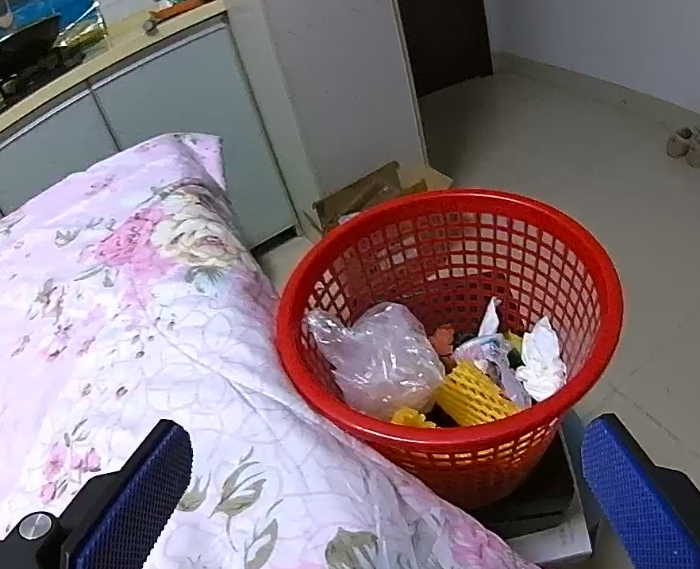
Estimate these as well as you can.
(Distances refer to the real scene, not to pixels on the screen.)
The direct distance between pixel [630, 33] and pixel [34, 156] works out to 2062 mm.
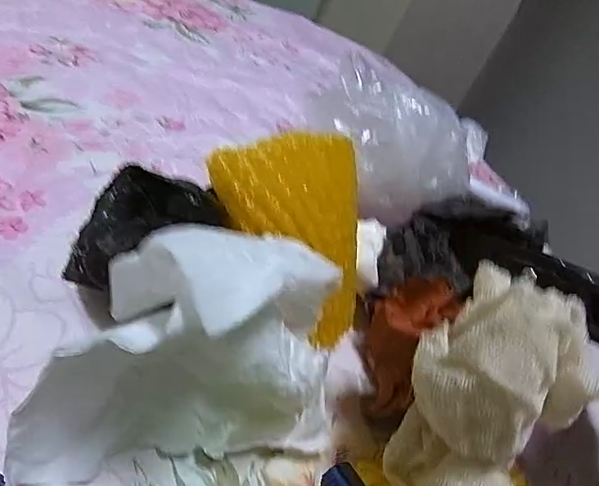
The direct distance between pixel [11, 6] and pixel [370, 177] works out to 288 mm.
